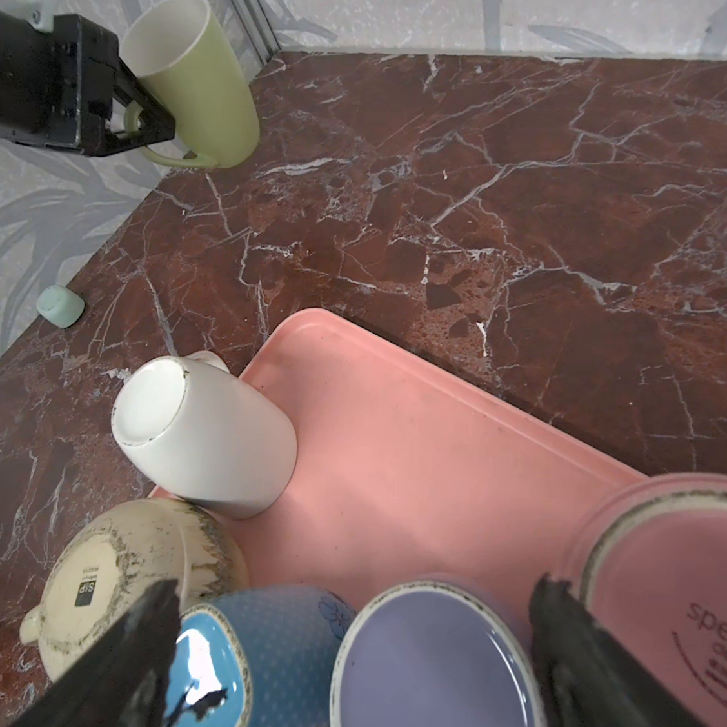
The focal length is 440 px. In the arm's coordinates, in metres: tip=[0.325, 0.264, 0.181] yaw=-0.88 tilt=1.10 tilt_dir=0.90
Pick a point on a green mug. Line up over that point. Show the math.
Green mug: at (195, 92)
Spot straight below the gripper: (435, 628)
Error right in the picture ≈ -0.140 m
Error up in the picture ≈ 0.330 m
Picture right, in the arm's axes = (cos(yaw), sin(yaw)) = (cos(-0.88), sin(-0.88)) = (0.637, -0.771)
Picture up, in the arm's axes = (-sin(yaw), cos(yaw)) = (0.771, 0.637)
Move = error right × picture right + error up × picture up = -0.140 × (0.637, -0.771) + 0.330 × (0.771, 0.637) = (0.165, 0.318) m
Goal = tip + move = (0.325, 0.264) + (0.165, 0.318) = (0.490, 0.582) m
Distance to move = √(0.165² + 0.318²) = 0.358 m
Lined up before moving (within 0.02 m)? 0.358 ≥ 0.02, so no
